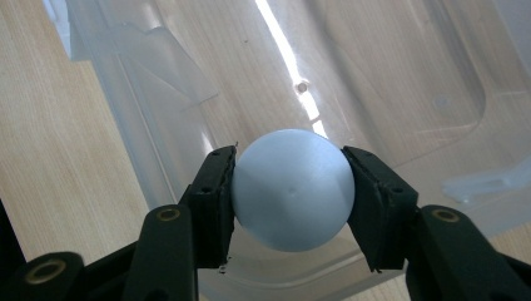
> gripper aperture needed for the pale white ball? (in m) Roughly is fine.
For the pale white ball, the width is 0.04m.
